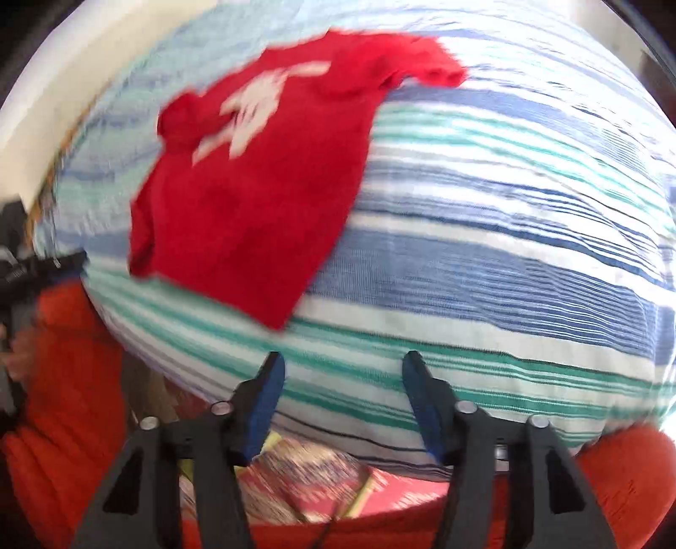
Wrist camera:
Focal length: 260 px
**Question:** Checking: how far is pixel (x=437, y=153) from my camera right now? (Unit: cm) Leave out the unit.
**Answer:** 17.8

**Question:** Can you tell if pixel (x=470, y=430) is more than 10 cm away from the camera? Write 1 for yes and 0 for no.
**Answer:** 0

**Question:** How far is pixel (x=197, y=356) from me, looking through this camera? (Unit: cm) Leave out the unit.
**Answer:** 18.4

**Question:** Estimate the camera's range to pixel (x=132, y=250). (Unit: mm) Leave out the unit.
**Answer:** 240

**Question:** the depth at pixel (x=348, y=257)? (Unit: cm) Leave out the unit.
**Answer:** 17.1

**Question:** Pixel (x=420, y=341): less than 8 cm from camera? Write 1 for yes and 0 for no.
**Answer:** 0

